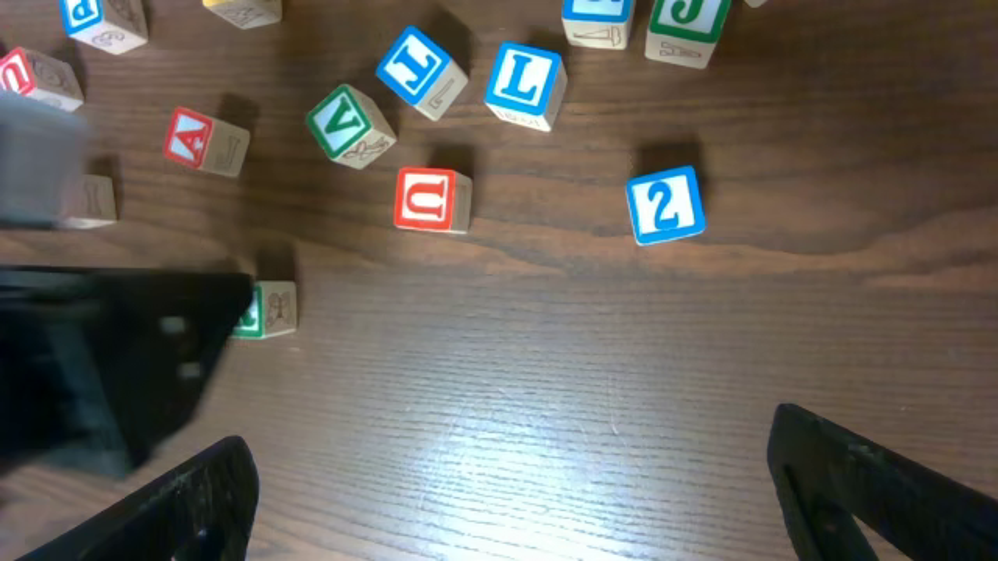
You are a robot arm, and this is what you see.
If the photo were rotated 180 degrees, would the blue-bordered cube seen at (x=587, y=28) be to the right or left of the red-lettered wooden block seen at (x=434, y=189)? Left.
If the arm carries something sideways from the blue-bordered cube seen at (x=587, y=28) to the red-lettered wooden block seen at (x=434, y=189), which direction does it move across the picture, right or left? Left.
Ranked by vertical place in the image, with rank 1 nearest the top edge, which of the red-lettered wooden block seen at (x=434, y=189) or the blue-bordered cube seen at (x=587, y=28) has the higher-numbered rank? The red-lettered wooden block.
